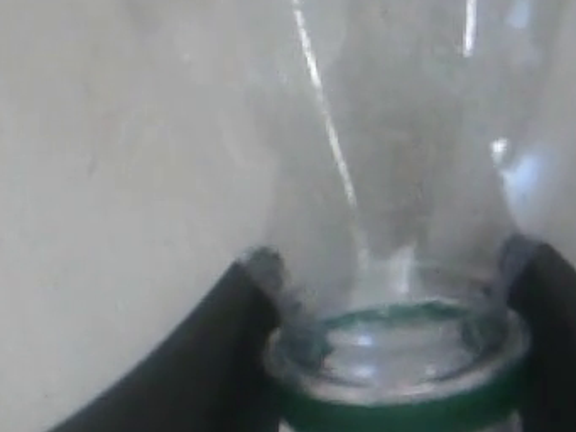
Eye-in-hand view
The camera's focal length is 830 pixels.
viewer distance to the surface at column 81, row 351 (cm): 16.4
depth order the surface at column 267, row 16 vs the surface at column 306, row 365 - farther: surface at column 267, row 16
greater camera distance (the surface at column 320, row 51, the surface at column 237, row 365): surface at column 320, row 51
the surface at column 384, row 4 depth (from camera) (cm): 13.4
the surface at column 81, row 351 / the surface at column 237, row 365 distance (cm): 7.4
depth reading for the surface at column 184, row 125 (cm): 14.8
distance from the surface at column 320, row 51 to the surface at column 306, row 365 (cm): 5.6
